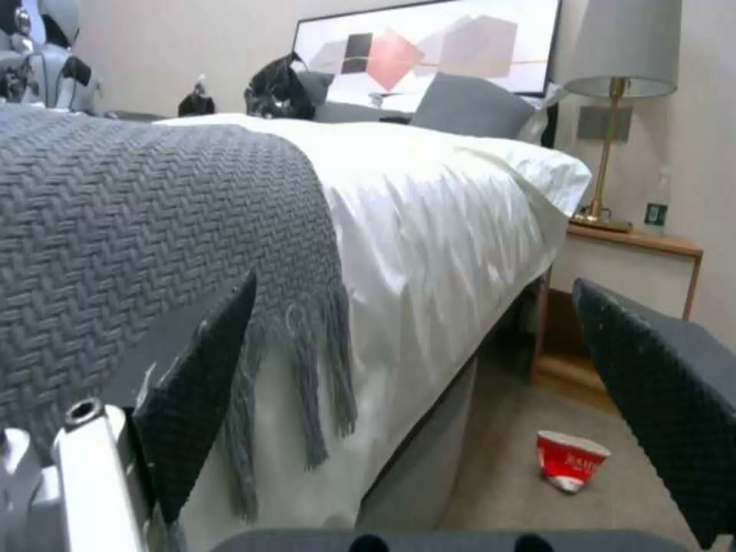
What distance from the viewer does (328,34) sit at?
1881 millimetres

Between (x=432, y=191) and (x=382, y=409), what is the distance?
22.8 cm

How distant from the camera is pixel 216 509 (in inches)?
8.39

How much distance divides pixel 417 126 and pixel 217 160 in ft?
3.753

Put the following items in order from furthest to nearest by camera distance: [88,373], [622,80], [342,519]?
[622,80] → [342,519] → [88,373]

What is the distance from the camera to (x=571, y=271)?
1.160 metres

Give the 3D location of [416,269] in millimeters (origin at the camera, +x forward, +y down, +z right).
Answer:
(413, -7, 54)

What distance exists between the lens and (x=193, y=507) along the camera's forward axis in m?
0.199

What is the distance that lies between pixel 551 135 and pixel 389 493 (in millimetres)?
1252

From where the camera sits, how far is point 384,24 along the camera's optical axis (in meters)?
1.712

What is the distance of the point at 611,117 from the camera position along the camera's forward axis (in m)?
1.206

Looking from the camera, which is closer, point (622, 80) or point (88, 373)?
point (88, 373)

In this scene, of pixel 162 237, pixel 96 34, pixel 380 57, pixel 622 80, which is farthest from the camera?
pixel 96 34

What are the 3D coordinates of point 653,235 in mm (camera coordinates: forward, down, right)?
(1136, -97, 876)

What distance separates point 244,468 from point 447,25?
1645 millimetres

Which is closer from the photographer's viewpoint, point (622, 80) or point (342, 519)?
point (342, 519)

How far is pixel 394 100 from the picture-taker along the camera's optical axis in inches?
64.34

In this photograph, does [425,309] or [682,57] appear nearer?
[425,309]

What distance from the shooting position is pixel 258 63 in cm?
219.8

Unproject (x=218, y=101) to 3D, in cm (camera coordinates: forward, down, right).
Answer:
(242.3, -86.1, -97.2)

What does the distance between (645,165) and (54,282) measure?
5.223 ft

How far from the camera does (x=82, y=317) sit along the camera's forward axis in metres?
0.157

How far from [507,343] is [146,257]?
1.513 meters
